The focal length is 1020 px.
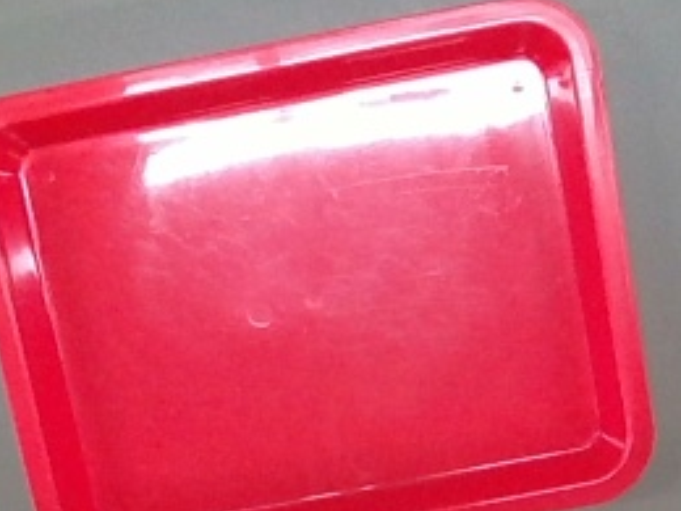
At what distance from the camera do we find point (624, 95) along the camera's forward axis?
549 mm

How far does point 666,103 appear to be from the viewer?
54.8 centimetres

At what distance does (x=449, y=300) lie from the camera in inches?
21.63

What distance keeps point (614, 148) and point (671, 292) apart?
84 mm

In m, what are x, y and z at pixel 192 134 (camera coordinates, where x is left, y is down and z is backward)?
(0.078, -0.062, -0.555)

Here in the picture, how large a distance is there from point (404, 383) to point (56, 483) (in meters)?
0.19

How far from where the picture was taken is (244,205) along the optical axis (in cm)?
55.4

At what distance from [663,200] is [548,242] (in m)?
0.07

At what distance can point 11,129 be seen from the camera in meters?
0.54

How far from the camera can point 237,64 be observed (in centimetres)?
53.1

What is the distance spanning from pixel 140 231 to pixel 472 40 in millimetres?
200

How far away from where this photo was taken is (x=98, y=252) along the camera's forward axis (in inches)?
21.93

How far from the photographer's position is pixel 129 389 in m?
0.56

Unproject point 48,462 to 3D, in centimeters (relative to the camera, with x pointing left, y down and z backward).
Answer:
(15.4, 11.0, -53.3)
